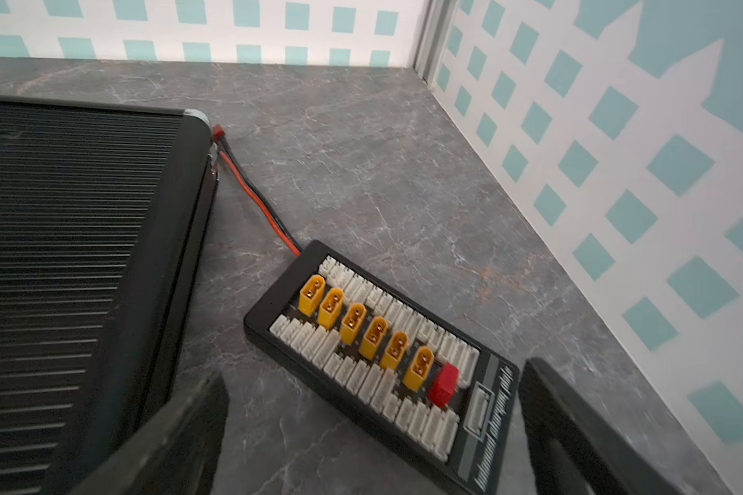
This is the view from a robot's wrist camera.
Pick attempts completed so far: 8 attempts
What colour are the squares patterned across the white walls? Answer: Pale teal
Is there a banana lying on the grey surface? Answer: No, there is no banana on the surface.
Edge to edge, how wide is the connector board at (x=384, y=355)? [centimetres] Just the number. Answer: 7
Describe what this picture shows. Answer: A black board with rows of white, yellow and red connectors lies on a grey marbled surface beside a black ridged device, with teal-patterned white walls behind and dark gripper fingers at the bottom.
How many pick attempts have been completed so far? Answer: 8 attempts
Please, the length of the connector board at (x=384, y=355)? [centimetres] Just the number. Answer: 14
